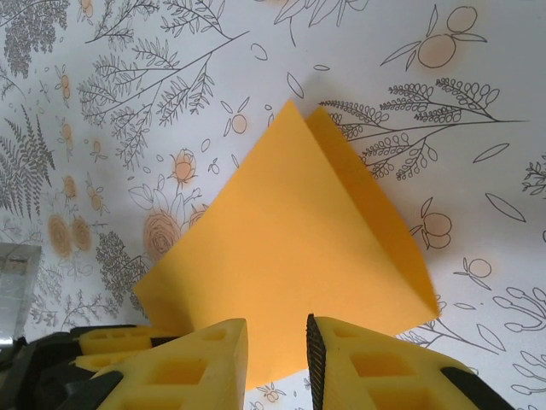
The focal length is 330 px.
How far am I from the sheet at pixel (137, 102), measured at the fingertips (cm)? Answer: The fingertips are 17.1 cm from the sheet at pixel (137, 102).
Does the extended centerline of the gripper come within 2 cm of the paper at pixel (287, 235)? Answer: Yes.
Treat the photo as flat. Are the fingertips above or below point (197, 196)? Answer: The fingertips appear below point (197, 196) in the photo.
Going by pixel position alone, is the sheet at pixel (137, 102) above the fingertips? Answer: Yes.
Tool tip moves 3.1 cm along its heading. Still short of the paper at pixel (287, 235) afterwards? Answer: Yes.
